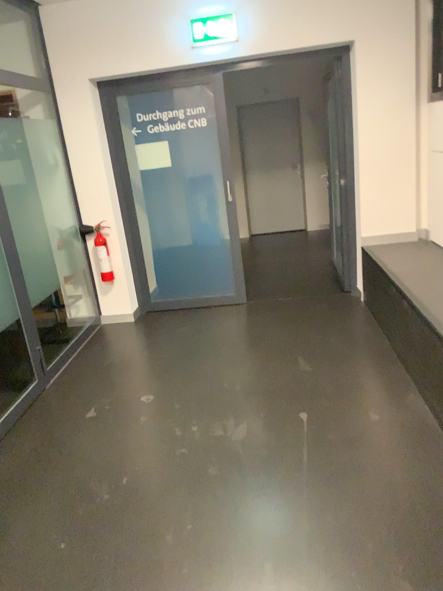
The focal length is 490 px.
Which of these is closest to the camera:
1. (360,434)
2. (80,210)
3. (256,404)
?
(360,434)

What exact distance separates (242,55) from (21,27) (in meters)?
1.72

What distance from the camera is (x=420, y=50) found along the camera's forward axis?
12.0ft

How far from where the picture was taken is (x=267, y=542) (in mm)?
1841

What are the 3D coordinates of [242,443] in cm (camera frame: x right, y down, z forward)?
(11, 78, 247)

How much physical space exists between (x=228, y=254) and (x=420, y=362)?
2.10 m

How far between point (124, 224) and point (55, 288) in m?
0.88

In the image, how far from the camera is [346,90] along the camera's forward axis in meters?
3.86

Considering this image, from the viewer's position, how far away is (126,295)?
4453 millimetres

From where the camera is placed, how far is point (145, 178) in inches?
170

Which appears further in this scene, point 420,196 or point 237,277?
point 237,277

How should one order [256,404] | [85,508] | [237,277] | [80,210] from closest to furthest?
1. [85,508]
2. [256,404]
3. [80,210]
4. [237,277]

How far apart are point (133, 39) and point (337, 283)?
114 inches

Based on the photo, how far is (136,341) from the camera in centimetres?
394

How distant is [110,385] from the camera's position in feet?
10.7

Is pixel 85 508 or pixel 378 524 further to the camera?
pixel 85 508

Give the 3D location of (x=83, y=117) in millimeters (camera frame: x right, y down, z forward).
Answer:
(-1115, -1389, 3965)

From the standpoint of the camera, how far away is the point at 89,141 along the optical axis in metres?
4.02

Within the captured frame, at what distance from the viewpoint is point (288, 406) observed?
275 cm

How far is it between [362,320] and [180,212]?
1818mm

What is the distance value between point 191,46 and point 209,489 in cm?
319

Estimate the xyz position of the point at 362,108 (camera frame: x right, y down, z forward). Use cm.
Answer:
(110, -140, 379)

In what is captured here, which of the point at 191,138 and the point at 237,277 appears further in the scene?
the point at 237,277
